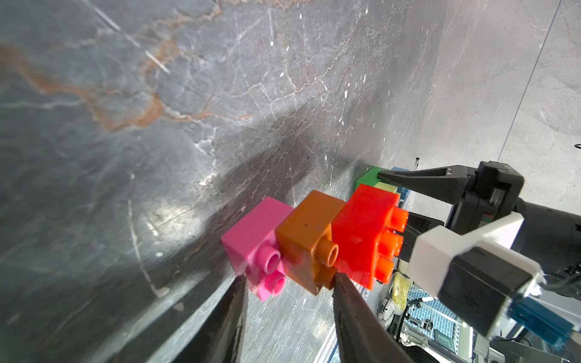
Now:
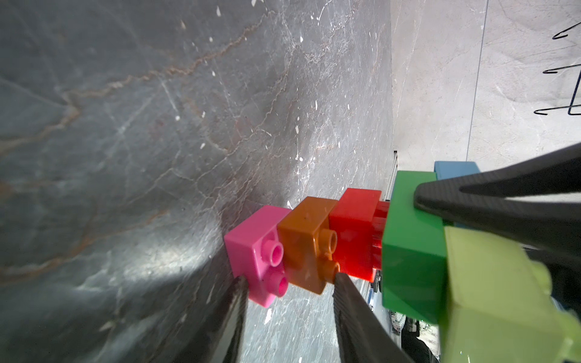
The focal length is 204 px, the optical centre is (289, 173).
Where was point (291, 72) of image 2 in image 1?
[352, 38]
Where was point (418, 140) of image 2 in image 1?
[443, 152]
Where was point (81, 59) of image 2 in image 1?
out of view
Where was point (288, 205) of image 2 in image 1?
[325, 159]
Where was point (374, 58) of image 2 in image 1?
[420, 54]
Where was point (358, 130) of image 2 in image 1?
[392, 119]
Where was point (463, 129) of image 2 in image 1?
[494, 149]
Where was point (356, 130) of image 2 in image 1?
[390, 119]
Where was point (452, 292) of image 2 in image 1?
moved
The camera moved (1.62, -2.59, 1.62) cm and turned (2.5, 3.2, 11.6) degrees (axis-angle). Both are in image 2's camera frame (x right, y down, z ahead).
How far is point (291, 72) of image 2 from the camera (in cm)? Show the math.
In image 1: (352, 38)
Lens distortion: small, but non-square pixels can throw off triangulation
Estimated depth ≈ 12.3 cm
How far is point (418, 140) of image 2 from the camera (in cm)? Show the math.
In image 1: (443, 152)
Lens distortion: small
Without the rotation = (443, 152) rotated by (-2.5, -3.2, -11.6) degrees = (419, 134)
Shift in y = 134 − 140 = -6 px, too small to triangulate
Estimated depth ≈ 61.5 cm
